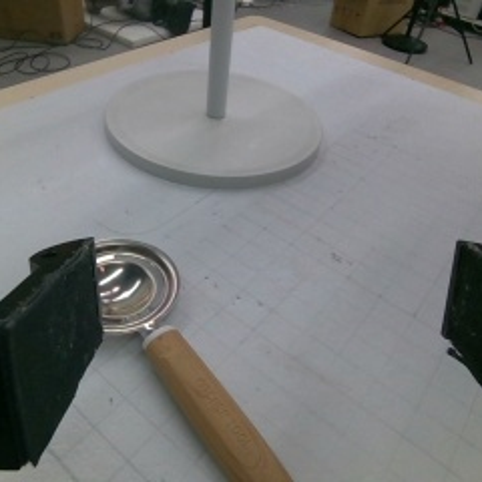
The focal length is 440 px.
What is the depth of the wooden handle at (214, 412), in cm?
20.1
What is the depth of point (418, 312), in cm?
28.2
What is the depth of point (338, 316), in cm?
27.2
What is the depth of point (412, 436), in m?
0.220
